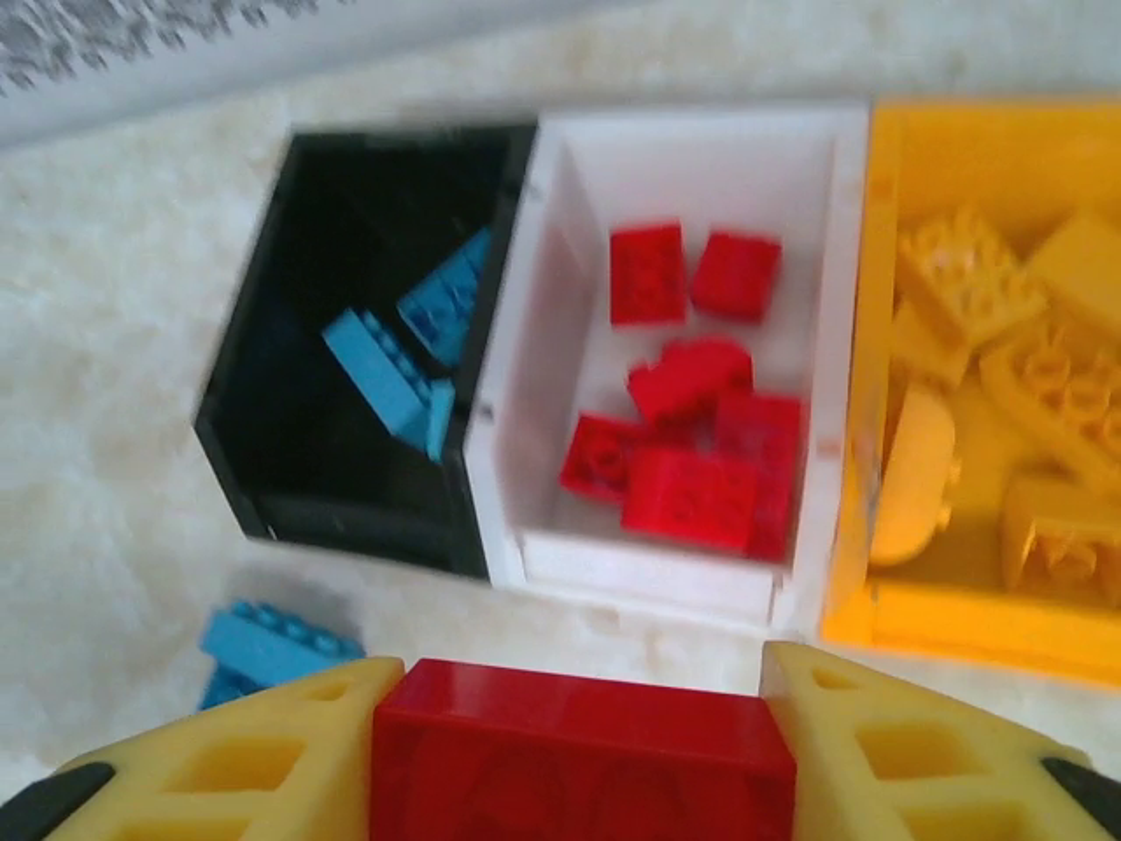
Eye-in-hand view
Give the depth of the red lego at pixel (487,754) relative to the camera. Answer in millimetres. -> 71 millimetres.
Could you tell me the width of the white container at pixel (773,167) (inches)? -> Somewhere near 4.7 inches.
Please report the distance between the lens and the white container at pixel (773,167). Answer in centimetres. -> Close to 25.9 centimetres.
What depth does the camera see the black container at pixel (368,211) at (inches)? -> I'd say 13.6 inches.
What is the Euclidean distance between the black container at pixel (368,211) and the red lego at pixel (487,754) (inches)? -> I'd say 12.6 inches.
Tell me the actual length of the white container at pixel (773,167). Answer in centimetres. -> My estimate is 18.5 centimetres.
